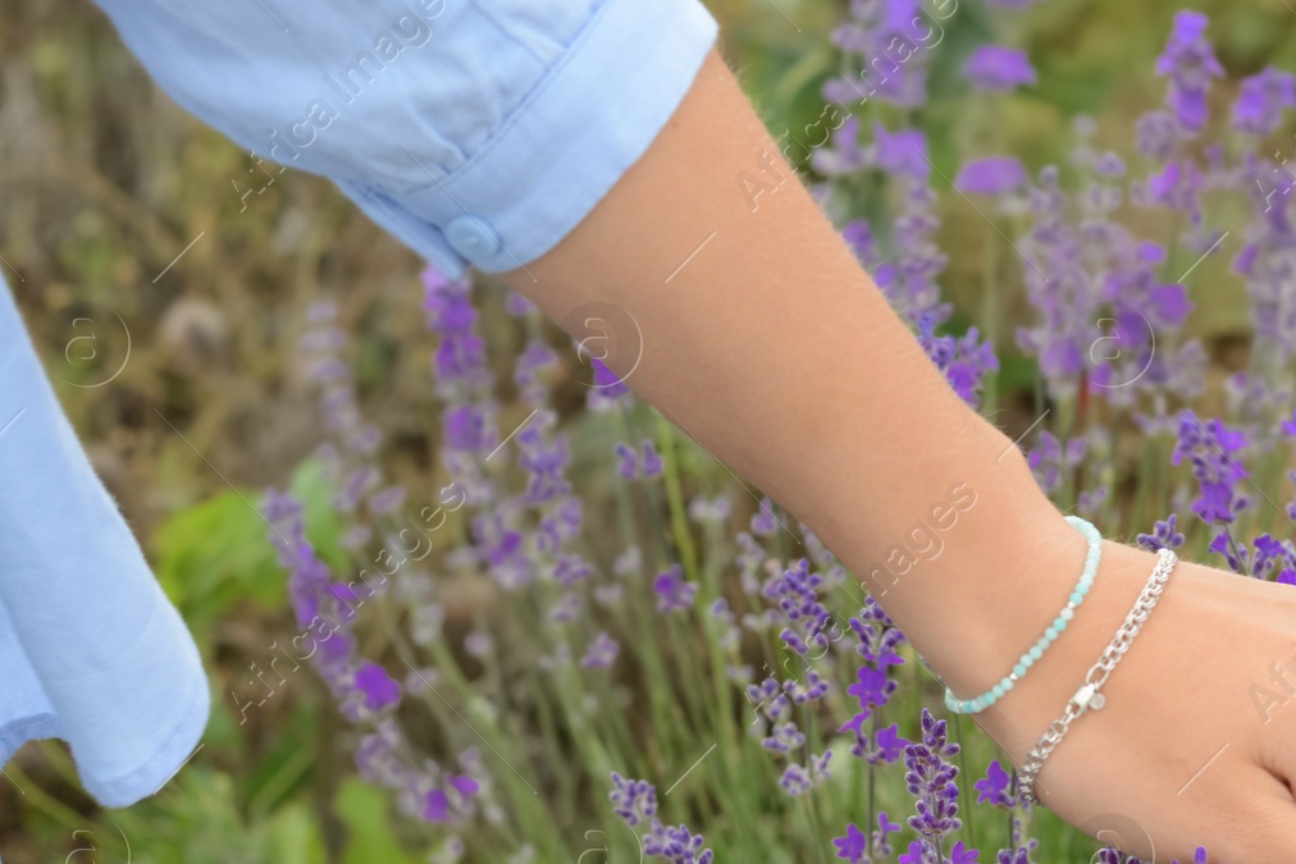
- the turquoise beaded bracelet @ [1045, 634] → the silver chain bracelet @ [1094, 679] length (inches): 0.5
- camera-to-turquoise beaded bracelet @ [1045, 634] distance (inches): 21.7
- camera range to the silver chain bracelet @ [1094, 679] (inches): 21.6
